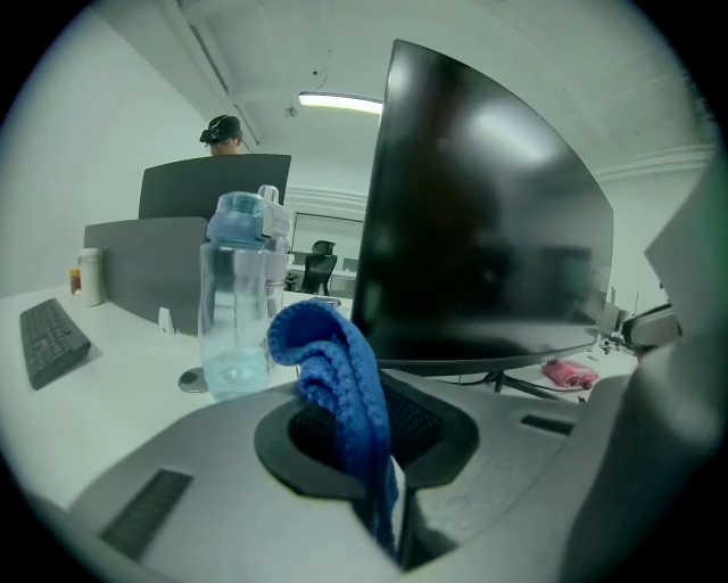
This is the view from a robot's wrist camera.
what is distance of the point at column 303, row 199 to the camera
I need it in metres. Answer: 2.919m
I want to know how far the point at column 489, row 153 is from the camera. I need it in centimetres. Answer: 12.1cm
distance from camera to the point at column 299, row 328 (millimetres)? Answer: 90mm
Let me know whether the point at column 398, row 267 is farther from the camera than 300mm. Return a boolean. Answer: False
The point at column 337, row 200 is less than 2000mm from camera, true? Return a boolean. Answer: False
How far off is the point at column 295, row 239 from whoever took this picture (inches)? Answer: 129.0in
